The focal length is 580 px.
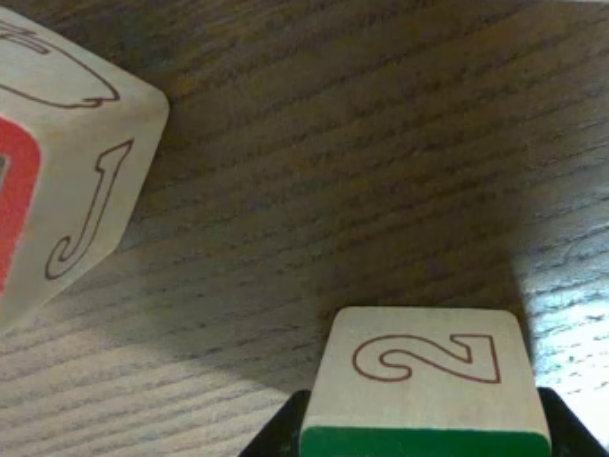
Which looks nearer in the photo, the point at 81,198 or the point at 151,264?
the point at 81,198

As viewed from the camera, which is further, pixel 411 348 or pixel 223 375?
pixel 223 375

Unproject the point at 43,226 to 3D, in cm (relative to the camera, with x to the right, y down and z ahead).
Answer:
(-2.9, 0.0, 7.3)

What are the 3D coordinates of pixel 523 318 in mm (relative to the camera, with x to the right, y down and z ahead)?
(36, 15, 92)

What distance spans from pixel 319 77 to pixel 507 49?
0.027 meters

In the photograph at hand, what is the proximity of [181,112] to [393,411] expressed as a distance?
0.176 feet

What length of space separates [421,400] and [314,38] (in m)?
0.052

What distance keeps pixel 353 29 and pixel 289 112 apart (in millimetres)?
15

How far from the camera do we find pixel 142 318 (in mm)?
107

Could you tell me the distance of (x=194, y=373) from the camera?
0.109 m

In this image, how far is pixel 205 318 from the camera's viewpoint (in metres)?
0.104

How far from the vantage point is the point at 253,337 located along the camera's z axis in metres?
0.104

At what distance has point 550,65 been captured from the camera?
0.077 metres

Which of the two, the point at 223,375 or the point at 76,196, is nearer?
the point at 76,196

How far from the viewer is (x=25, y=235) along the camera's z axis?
7.0 centimetres

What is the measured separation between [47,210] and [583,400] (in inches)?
3.39

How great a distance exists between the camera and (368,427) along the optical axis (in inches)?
2.77

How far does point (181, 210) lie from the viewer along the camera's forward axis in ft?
0.321

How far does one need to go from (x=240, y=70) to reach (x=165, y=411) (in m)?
0.064

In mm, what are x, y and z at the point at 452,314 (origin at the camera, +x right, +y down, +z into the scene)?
(24, 14, 92)

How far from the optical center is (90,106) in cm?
7.5
